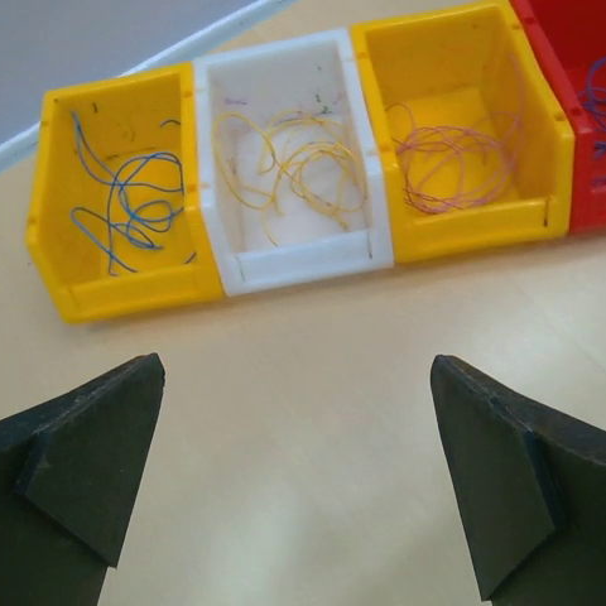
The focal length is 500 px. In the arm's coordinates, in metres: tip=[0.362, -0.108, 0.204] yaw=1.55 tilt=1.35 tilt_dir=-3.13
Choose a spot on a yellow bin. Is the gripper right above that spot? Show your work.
Yellow bin: at (461, 66)
Spot straight below the gripper: (348, 465)
Offset right in the picture: about 0.107 m
Offset up in the picture: about 0.303 m
Picture right, in the arm's axes = (cos(yaw), sin(yaw)) = (cos(1.55), sin(1.55)) = (0.021, 1.000)
Picture up, in the arm's axes = (-sin(yaw), cos(yaw)) = (-1.000, 0.021)
Move = offset right * picture right + offset up * picture up = 0.107 * (0.021, 1.000) + 0.303 * (-1.000, 0.021) = (-0.301, 0.113) m
Target = tip + move = (0.362, -0.108) + (-0.301, 0.113) = (0.061, 0.005) m
Distance to move = sqrt((-0.301)^2 + 0.113^2) = 0.322 m
Lined up (within 0.02 m)? 0.322 >= 0.02, so no
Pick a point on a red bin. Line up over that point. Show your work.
Red bin: at (571, 32)
Spot straight below the gripper: (348, 465)
Offset right in the picture: about 0.190 m
Offset up in the picture: about 0.307 m
Picture right, in the arm's axes = (cos(yaw), sin(yaw)) = (cos(1.55), sin(1.55)) = (0.021, 1.000)
Picture up, in the arm's axes = (-sin(yaw), cos(yaw)) = (-1.000, 0.021)
Move = offset right * picture right + offset up * picture up = 0.190 * (0.021, 1.000) + 0.307 * (-1.000, 0.021) = (-0.303, 0.196) m
Target = tip + move = (0.362, -0.108) + (-0.303, 0.196) = (0.059, 0.088) m
Distance to move = sqrt((-0.303)^2 + 0.196^2) = 0.361 m
Lined up before the move (within 0.02 m)? 0.361 >= 0.02, so no
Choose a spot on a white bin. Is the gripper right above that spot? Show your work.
White bin: at (304, 75)
Spot straight below the gripper: (348, 465)
Offset right in the picture: about -0.018 m
Offset up in the picture: about 0.288 m
Picture right, in the arm's axes = (cos(yaw), sin(yaw)) = (cos(1.55), sin(1.55)) = (0.021, 1.000)
Picture up, in the arm's axes = (-sin(yaw), cos(yaw)) = (-1.000, 0.021)
Move = offset right * picture right + offset up * picture up = -0.018 * (0.021, 1.000) + 0.288 * (-1.000, 0.021) = (-0.288, -0.012) m
Target = tip + move = (0.362, -0.108) + (-0.288, -0.012) = (0.074, -0.120) m
Distance to move = sqrt((-0.288)^2 + (-0.012)^2) = 0.288 m
Lined up (within 0.02 m)? 0.288 >= 0.02, so no
